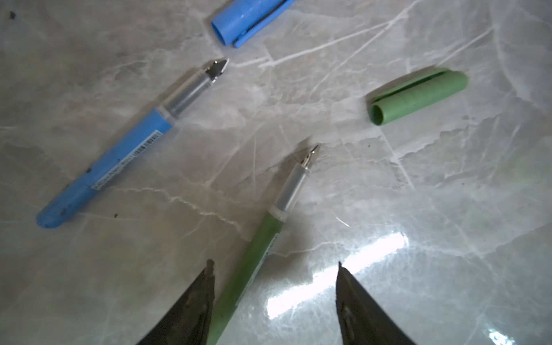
### What translation of the gripper, in its own frame, lands the fingertips on the green cap near (418, 98) (metres)? Use a full sentence.
In gripper coordinates, the offset from the fingertips to the green cap near (418, 98) is 0.083 m right, 0.072 m up and 0.055 m forward.

### With respect to the gripper, is the blue cap near (248, 18) located on the left or on the right? Use a full sentence.
The lateral correction needed for the blue cap near (248, 18) is to the left.

### Can you confirm the blue pen near (104, 167) lies to the right of the end effector? Answer yes or no.
No

### what sideways move puts the gripper in line with the green pen near (269, 227) (metres)? Use a full sentence.
The off-center distance of the green pen near (269, 227) from the gripper centerline is 0.003 m left.

### Suppose you drive the end effector forward by 0.053 m. Would you still come up short of the blue pen near (104, 167)? Answer yes or no.
No

### After a 0.04 m push forward along its pointing axis, is the end effector still shy of the green pen near (269, 227)? Answer yes or no.
No

